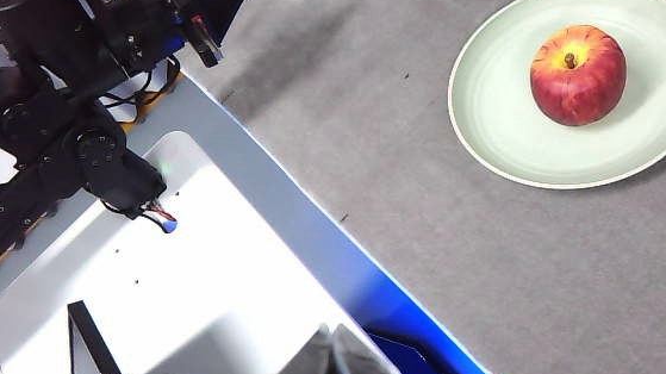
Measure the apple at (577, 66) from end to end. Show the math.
Physical span ≈ 7.5 cm
Edge pixels: (577, 25), (577, 125)
Span in pixels = 125 - 25 = 100 px
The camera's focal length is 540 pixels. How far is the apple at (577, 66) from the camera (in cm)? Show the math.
Distance from the camera = focal length * physical span / span in pixels = 540 * 7.5 / 100 = 40.5 cm
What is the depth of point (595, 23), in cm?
48.0
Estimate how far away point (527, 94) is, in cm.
48.4
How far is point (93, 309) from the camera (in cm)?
57.8
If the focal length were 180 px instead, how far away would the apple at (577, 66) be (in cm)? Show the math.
Distance from the camera = focal length * physical span / span in pixels = 180 * 7.5 / 100 = 13.5 cm
